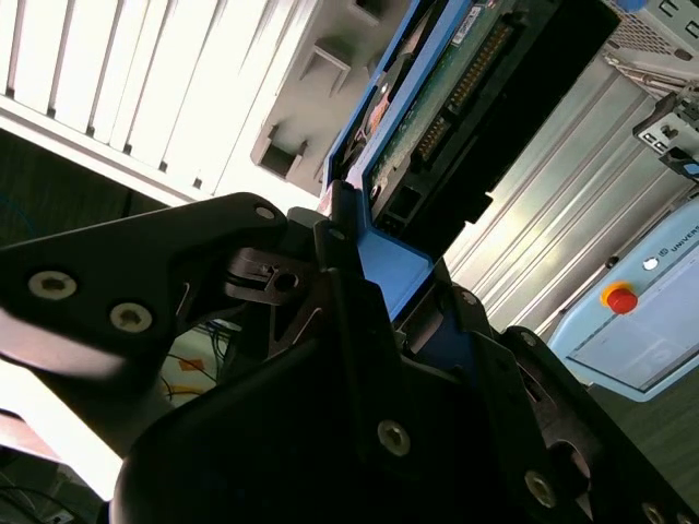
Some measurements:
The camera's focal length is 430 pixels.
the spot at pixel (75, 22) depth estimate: 40.1 centimetres.
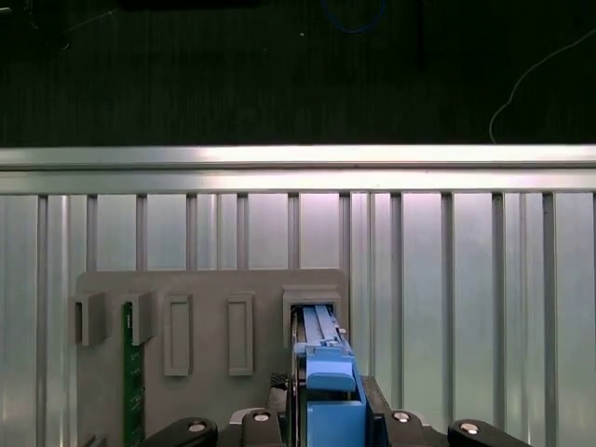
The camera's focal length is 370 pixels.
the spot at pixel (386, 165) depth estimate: 28.6 centimetres.
